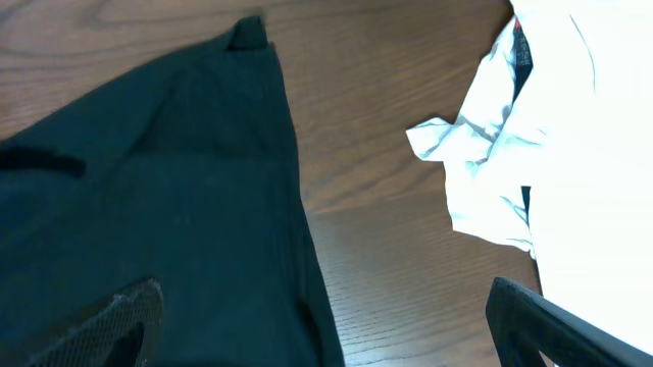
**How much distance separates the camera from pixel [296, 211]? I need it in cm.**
About 34.1 cm.

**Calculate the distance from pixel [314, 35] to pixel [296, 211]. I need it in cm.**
My estimate is 18.1 cm.

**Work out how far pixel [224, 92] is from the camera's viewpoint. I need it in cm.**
It's about 33.9 cm away.

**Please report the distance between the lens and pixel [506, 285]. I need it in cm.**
Approximately 8.7 cm.

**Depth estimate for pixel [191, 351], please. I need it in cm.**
It's roughly 34.7 cm from the lens.

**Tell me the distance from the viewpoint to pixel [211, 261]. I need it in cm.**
Roughly 34.4 cm from the viewpoint.

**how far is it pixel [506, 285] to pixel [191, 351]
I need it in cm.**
approx 35.5 cm

